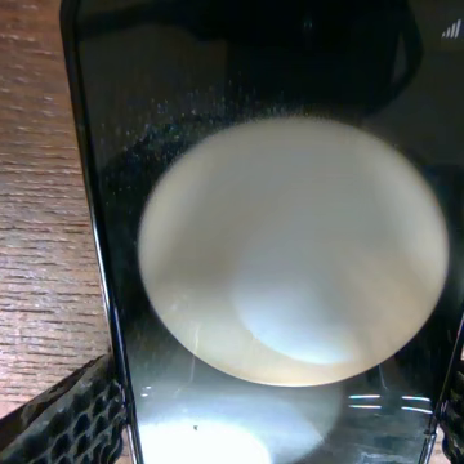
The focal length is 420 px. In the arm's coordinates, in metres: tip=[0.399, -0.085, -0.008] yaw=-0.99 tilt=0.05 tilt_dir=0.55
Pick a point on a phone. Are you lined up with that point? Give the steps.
Phone: at (418, 71)
Going straight down, the gripper lands at: (287, 380)
Gap right in the image ~ 0.019 m
Gap up in the image ~ 0.067 m
Image right, in the arm's axes = (cos(yaw), sin(yaw)) = (cos(-0.99), sin(-0.99)) = (0.549, -0.836)
Image up, in the arm's axes = (-sin(yaw), cos(yaw)) = (0.836, 0.549)
Move = gap right * image right + gap up * image up = 0.019 * (0.549, -0.836) + 0.067 * (0.836, 0.549) = (0.066, 0.021) m
Target = tip + move = (0.399, -0.085) + (0.066, 0.021) = (0.465, -0.064) m
Distance to move = sqrt(0.066**2 + 0.021**2) = 0.069 m
Lined up (within 0.02 m)? 0.069 >= 0.02, so no
